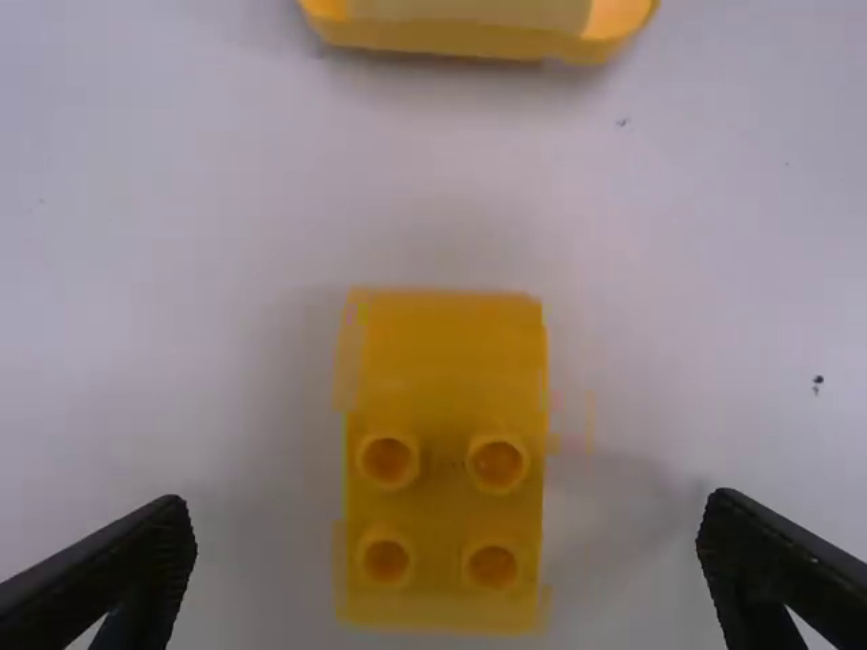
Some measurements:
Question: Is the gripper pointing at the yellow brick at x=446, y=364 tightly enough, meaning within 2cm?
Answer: No.

